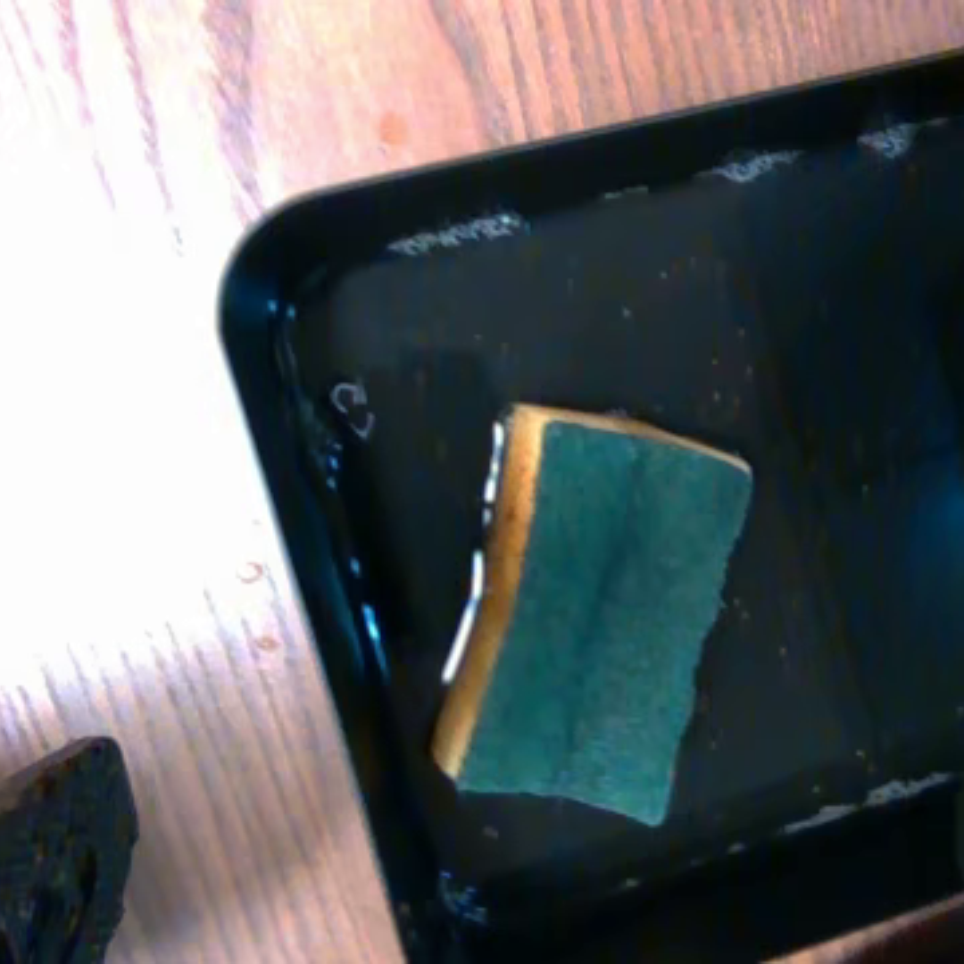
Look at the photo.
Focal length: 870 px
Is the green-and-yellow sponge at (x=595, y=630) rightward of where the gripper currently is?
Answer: Yes.
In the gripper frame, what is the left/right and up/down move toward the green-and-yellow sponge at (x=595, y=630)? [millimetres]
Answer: 12 to the right, 46 down
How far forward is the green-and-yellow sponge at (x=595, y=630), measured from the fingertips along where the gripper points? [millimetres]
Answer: 95
